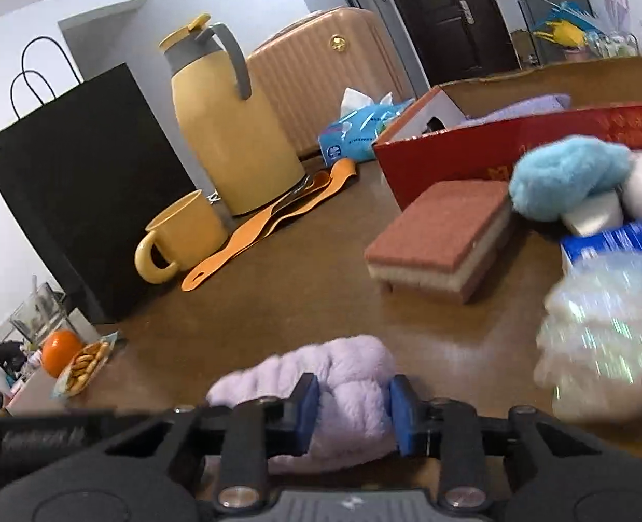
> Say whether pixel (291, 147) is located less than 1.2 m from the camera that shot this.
yep
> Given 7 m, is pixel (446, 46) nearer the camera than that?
yep
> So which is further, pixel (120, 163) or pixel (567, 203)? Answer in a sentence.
Of the two, pixel (120, 163) and pixel (567, 203), the farther is pixel (120, 163).
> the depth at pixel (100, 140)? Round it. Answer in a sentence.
The camera is separated from pixel (100, 140) by 0.48 m.
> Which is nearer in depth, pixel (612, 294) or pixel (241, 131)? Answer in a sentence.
Of pixel (612, 294) and pixel (241, 131), the one in front from the camera's view is pixel (612, 294).
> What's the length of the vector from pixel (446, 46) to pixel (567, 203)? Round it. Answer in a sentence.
Measured in 3D, the distance from pixel (446, 46) to pixel (567, 203) is 4.76 m.
